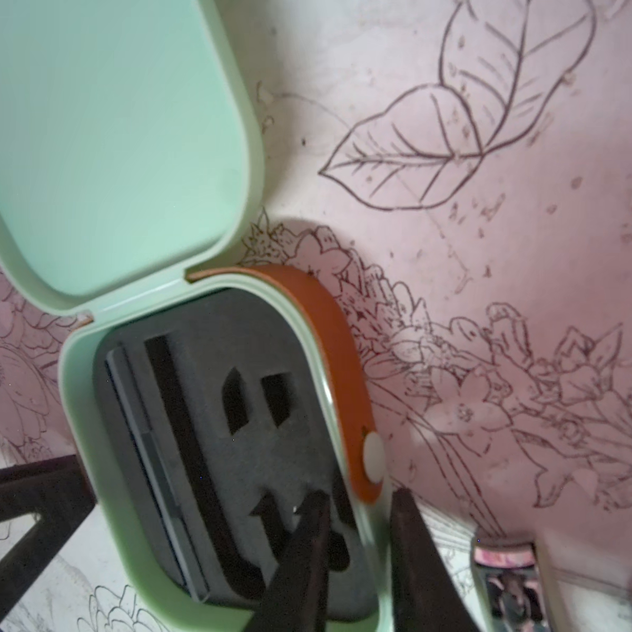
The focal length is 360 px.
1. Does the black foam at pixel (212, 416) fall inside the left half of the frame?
yes
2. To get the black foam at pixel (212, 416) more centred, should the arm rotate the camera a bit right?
no
